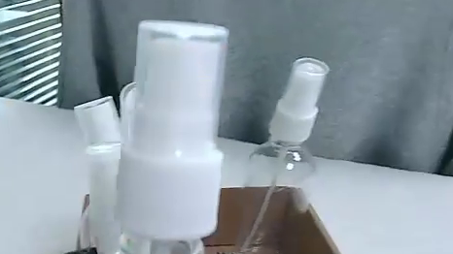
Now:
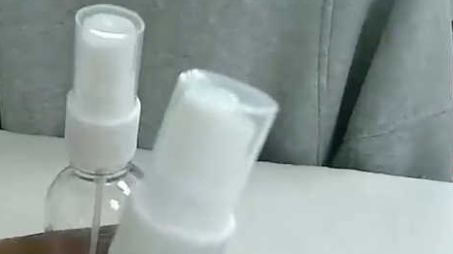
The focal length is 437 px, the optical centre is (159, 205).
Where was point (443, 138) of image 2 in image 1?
out of view
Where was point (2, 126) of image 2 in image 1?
hidden
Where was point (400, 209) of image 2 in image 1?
out of view
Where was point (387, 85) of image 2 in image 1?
out of view
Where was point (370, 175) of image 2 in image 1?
out of view
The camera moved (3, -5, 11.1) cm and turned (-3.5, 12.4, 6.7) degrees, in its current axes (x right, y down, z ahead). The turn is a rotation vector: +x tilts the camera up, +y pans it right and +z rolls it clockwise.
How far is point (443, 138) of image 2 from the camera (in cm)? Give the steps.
Same point in image 1: out of view, so can't triangulate
Depth ≈ 31.7 cm
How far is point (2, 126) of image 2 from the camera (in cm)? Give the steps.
Same point in image 1: hidden, so can't triangulate
Depth ≈ 37.7 cm
